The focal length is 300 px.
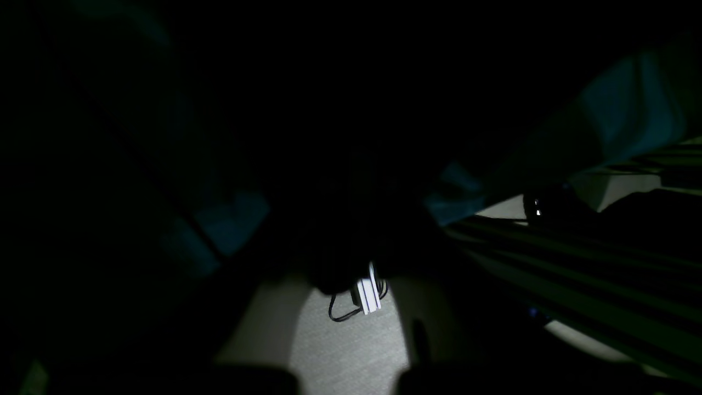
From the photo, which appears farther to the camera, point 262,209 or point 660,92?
point 660,92

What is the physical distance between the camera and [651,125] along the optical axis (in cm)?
23.4

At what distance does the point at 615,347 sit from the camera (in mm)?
219

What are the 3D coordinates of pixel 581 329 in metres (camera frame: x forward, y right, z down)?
(0.239, 0.182, 0.105)

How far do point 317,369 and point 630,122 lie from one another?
101.1 centimetres

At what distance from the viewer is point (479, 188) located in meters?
0.188

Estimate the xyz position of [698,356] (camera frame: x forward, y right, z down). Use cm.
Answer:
(18.1, 21.5, 9.8)

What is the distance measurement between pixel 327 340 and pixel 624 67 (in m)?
0.975

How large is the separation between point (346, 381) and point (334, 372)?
0.187 feet

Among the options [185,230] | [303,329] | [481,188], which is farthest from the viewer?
[303,329]

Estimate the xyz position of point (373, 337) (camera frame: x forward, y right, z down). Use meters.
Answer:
(1.012, 0.058, 0.466)

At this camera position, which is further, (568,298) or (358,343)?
(358,343)

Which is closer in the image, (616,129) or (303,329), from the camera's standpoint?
(616,129)

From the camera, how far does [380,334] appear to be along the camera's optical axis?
3.342 ft

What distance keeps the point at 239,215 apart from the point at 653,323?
27.3cm

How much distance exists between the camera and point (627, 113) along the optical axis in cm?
22.3

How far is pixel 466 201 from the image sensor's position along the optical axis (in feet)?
0.621

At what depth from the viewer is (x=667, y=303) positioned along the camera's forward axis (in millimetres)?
193

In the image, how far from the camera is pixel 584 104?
20.8cm

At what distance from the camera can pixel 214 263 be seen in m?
0.142

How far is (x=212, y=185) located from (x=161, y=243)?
34mm

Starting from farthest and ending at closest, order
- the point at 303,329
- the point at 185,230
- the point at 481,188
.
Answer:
the point at 303,329 > the point at 481,188 > the point at 185,230

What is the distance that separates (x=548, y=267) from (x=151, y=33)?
31.4 centimetres
